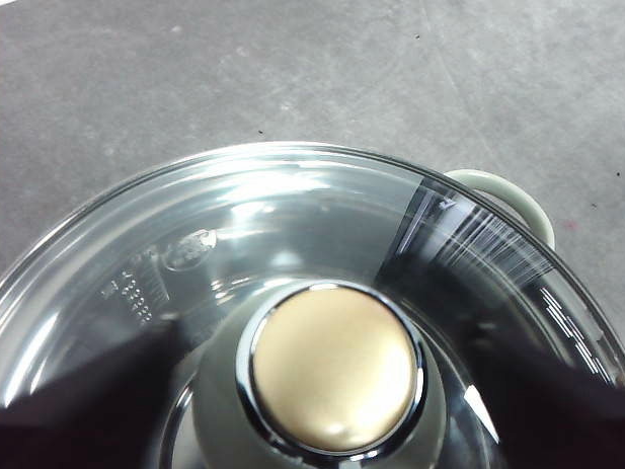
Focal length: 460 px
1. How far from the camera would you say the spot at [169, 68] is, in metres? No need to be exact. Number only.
0.44
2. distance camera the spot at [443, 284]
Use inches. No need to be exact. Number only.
8
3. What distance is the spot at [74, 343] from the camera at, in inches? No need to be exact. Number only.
7
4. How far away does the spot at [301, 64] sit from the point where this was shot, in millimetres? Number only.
462
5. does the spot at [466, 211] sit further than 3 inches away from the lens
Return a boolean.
True
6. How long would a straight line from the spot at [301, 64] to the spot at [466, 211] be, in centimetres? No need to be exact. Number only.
32
